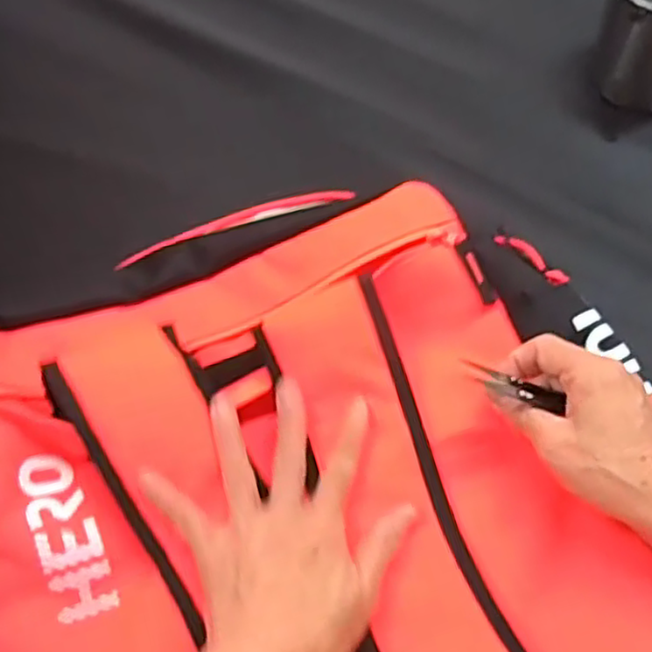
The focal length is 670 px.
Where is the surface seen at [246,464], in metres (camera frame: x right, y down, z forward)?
(-0.045, 0.082, 0.392)

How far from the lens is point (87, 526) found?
39.2 centimetres

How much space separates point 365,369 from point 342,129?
0.829 ft

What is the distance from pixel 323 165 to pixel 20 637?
0.417 metres

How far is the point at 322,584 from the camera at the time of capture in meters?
0.342

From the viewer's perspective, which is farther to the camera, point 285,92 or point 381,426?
point 285,92

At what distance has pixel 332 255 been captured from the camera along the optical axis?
468mm

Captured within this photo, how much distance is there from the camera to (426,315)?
0.433 meters

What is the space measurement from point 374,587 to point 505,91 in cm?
46.2

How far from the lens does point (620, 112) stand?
58.4cm

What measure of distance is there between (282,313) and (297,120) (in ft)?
0.788

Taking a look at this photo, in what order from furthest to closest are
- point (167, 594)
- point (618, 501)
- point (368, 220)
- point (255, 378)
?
point (368, 220)
point (255, 378)
point (167, 594)
point (618, 501)

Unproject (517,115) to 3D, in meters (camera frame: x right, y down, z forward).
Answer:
(0.173, -0.185, 0.610)

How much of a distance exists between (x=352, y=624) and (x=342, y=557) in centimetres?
3.6

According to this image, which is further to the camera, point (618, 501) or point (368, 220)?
point (368, 220)

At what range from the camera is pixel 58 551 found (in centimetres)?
38.0

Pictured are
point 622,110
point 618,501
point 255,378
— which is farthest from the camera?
point 622,110

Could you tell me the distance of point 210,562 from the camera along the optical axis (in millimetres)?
366

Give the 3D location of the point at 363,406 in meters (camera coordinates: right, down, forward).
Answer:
(0.024, 0.051, 0.410)

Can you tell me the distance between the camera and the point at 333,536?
36.5 cm

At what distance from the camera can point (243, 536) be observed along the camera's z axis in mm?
369

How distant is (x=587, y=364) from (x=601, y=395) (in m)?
0.020
